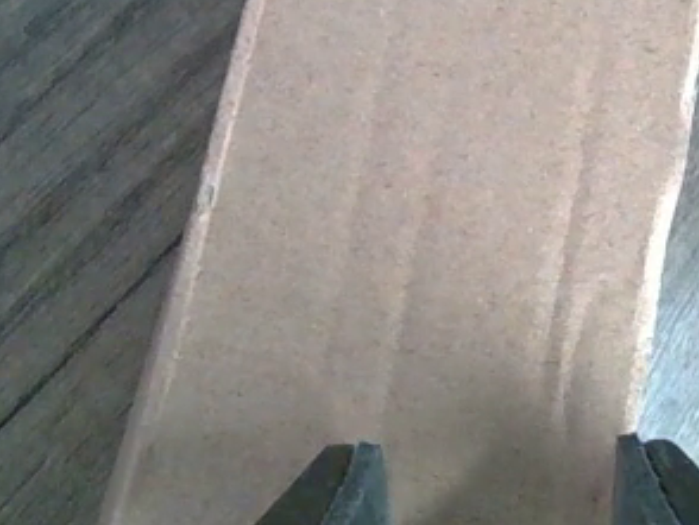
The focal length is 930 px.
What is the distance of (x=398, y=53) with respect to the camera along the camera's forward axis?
0.336ft

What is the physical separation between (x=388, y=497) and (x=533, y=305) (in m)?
0.025

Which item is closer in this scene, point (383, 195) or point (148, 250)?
point (383, 195)

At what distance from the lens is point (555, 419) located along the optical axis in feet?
0.326

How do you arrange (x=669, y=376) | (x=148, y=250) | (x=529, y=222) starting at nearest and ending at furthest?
(x=529, y=222)
(x=148, y=250)
(x=669, y=376)

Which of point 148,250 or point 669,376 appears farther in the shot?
point 669,376

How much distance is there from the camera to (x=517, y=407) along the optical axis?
10.0 cm

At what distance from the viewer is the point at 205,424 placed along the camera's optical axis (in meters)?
0.104

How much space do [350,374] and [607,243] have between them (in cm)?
3.1

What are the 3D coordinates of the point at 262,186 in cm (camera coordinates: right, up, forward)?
(-0.9, 0.8, 10.4)

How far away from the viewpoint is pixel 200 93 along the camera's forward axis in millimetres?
194

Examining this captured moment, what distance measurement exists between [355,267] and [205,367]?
19 millimetres

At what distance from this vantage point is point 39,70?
0.184 m

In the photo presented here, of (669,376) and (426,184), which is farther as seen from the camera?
(669,376)

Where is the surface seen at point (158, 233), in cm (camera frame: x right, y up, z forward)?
(-3.7, 0.6, 19.1)

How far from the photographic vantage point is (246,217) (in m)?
0.104

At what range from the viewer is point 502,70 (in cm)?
10.0

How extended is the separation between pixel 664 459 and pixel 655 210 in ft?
0.090

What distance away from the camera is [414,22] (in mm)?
102

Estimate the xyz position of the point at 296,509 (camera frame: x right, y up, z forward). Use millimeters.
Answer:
(-4, -20, 80)

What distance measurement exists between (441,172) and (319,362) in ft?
0.079

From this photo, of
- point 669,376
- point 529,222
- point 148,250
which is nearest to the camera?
point 529,222
